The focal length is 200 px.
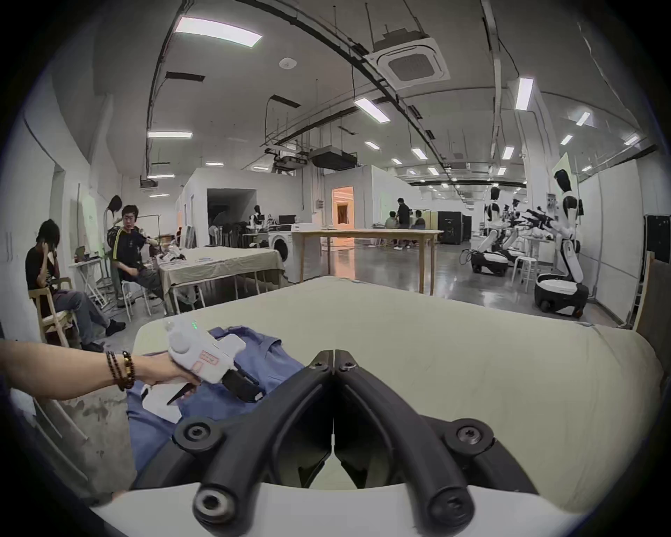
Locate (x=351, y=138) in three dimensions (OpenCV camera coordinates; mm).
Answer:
(686, -5812, 7640)

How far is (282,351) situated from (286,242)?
2.33 meters

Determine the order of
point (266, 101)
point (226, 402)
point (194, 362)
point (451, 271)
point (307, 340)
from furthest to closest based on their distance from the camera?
point (266, 101), point (451, 271), point (307, 340), point (226, 402), point (194, 362)

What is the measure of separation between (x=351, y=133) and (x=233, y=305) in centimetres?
896.5

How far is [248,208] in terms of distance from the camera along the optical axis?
6872 mm

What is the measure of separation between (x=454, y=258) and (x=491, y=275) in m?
1.71

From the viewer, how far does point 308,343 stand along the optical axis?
557 mm

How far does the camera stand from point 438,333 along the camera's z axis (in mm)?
568

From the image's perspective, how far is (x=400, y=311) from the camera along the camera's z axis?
2.481 ft

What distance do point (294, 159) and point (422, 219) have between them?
5222mm

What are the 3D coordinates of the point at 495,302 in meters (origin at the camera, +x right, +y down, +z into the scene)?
(1.831, 0.385, 1.782)

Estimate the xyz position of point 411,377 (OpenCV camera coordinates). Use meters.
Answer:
(0.174, 0.248, 0.391)

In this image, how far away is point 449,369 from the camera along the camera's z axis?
1.286 ft

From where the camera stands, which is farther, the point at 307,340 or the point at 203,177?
the point at 203,177

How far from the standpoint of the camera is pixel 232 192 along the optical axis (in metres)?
6.35

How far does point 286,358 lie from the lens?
474mm

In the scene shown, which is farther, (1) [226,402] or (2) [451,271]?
(2) [451,271]

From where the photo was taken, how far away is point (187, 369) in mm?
240

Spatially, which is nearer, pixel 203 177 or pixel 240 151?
pixel 203 177

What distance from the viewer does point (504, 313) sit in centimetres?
63.1

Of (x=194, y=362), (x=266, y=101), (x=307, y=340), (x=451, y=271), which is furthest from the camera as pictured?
(x=266, y=101)

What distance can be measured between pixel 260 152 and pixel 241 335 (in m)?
8.88

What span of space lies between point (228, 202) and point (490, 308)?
879.0 centimetres
